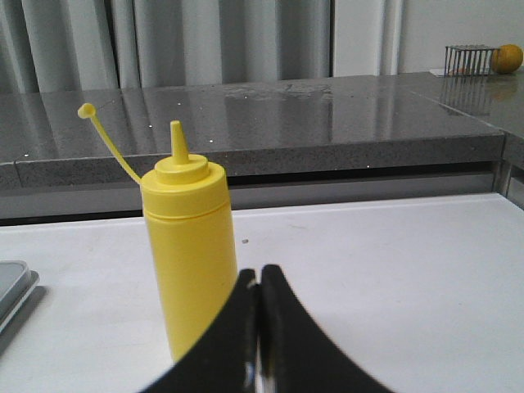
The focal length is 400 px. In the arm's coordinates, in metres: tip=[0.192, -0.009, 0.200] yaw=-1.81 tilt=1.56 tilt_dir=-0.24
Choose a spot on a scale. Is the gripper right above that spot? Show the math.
Scale: pixel (15, 286)
Spot straight below the gripper: below the image
Gap right in the image ~ -0.257 m
Gap up in the image ~ 0.239 m
Image right, in the arm's axes = (cos(yaw), sin(yaw)) = (cos(-1.81), sin(-1.81)) = (-0.237, -0.972)
Image up, in the arm's axes = (-sin(yaw), cos(yaw)) = (0.972, -0.237)
Move = gap right * image right + gap up * image up = -0.257 * (-0.237, -0.972) + 0.239 * (0.972, -0.237) = (0.293, 0.193) m
New position = tip + move = (0.192, -0.009) + (0.293, 0.193) = (0.485, 0.184) m
Distance to move = sqrt(0.293**2 + 0.193**2) = 0.351 m
Lined up (within 0.02 m)? 0.351 >= 0.02, so no
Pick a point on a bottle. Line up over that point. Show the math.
Bottle: pixel (190, 254)
Spot straight below the gripper: below the image
Gap right in the image ~ -0.059 m
Gap up in the image ~ 0.149 m
Image right, in the arm's axes = (cos(yaw), sin(yaw)) = (cos(-1.81), sin(-1.81)) = (-0.237, -0.972)
Image up, in the arm's axes = (-sin(yaw), cos(yaw)) = (0.972, -0.237)
Move = gap right * image right + gap up * image up = -0.059 * (-0.237, -0.972) + 0.149 * (0.972, -0.237) = (0.159, 0.022) m
New position = tip + move = (0.192, -0.009) + (0.159, 0.022) = (0.351, 0.013) m
Distance to move = sqrt(0.159**2 + 0.022**2) = 0.161 m
Already lined up (within 0.02 m)? 0.161 >= 0.02, so no
